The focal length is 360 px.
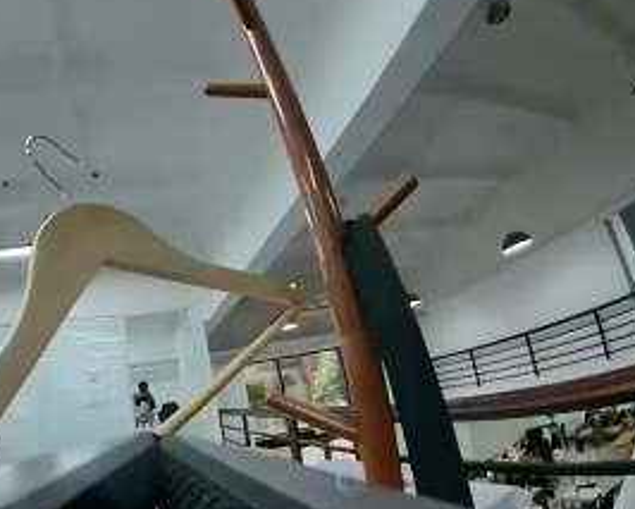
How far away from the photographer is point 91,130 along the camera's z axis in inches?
111.53

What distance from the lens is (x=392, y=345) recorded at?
0.30 meters

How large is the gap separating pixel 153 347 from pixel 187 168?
2.25 m

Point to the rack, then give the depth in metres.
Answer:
(352, 326), 0.315 metres

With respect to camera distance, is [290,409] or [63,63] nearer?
[290,409]

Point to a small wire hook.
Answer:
(58, 151)

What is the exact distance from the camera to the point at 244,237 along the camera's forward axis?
294.1 cm

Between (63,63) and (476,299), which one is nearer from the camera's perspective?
(63,63)

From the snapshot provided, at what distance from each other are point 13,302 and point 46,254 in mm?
4758

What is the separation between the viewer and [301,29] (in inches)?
72.27

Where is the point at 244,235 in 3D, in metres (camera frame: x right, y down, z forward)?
(-0.580, -0.159, 2.935)

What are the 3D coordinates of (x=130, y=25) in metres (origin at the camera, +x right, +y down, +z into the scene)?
(-1.210, -1.715, 2.114)

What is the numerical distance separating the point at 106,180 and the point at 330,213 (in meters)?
4.02

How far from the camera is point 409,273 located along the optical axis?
7277 millimetres

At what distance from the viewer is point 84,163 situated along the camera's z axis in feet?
10.42

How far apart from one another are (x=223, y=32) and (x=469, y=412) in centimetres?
282.2

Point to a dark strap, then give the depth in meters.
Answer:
(404,350), 0.294 meters

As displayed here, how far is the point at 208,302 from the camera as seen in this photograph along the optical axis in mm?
4247

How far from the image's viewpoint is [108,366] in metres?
3.56
